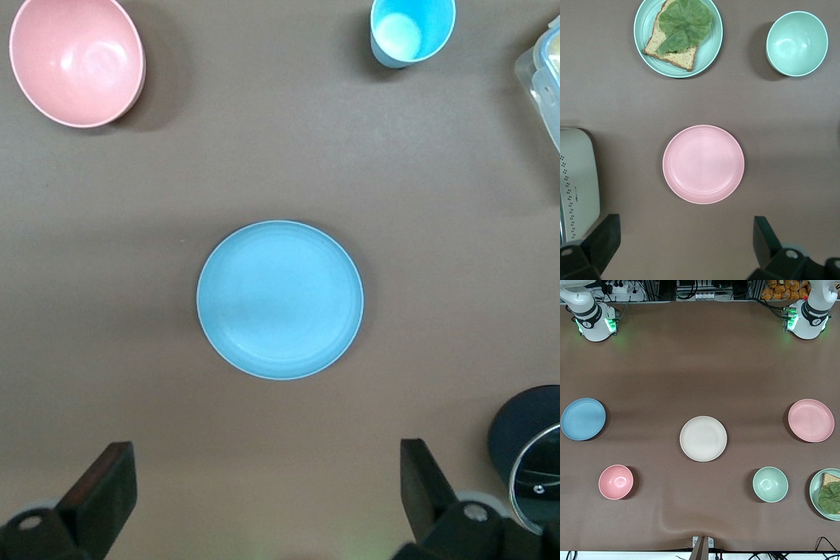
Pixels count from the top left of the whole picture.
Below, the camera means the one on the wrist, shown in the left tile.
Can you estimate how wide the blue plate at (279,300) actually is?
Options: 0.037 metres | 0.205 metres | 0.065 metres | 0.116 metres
0.205 metres
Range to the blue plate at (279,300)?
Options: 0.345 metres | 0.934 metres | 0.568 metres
0.568 metres
